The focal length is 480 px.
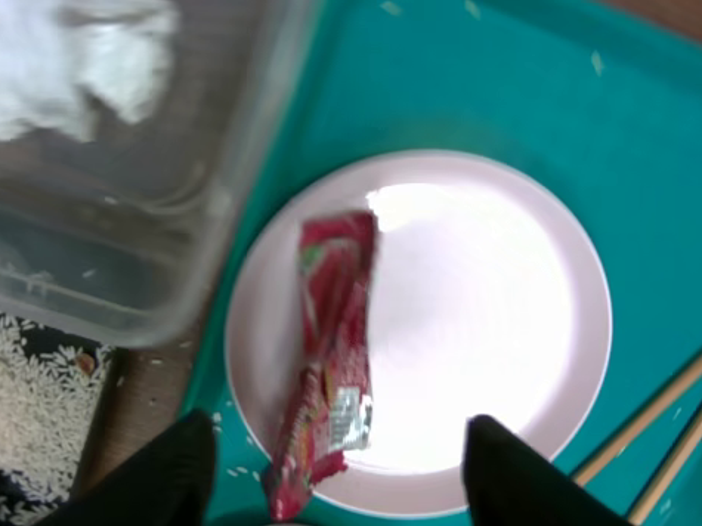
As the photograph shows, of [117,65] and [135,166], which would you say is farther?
[135,166]

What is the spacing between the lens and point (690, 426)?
0.28 m

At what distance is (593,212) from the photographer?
24.8 cm

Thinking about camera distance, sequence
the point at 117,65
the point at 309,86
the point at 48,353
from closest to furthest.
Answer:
the point at 117,65 < the point at 309,86 < the point at 48,353

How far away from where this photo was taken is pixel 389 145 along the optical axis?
9.14 inches

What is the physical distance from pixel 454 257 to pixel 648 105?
0.12 meters

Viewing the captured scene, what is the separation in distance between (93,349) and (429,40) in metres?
0.22

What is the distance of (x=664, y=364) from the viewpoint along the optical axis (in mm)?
269

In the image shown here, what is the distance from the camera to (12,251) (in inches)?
8.97

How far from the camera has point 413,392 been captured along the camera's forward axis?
257mm

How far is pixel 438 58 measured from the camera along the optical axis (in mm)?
225

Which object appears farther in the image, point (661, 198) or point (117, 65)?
point (661, 198)

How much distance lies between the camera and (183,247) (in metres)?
0.23

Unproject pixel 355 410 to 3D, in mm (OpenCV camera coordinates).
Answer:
(2, 77, 250)

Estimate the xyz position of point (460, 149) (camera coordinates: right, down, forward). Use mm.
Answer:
(53, -55, 235)

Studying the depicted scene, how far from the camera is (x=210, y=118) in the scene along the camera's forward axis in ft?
0.72

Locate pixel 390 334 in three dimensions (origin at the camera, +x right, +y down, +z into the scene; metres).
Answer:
(0.020, 0.037, 0.248)

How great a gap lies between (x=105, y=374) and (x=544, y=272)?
0.23 metres

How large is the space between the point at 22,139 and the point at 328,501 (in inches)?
9.21

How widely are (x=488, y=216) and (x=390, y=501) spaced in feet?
0.53

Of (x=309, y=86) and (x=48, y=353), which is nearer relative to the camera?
(x=309, y=86)

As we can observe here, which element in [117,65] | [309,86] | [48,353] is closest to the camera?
[117,65]

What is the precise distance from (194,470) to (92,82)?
0.17 meters
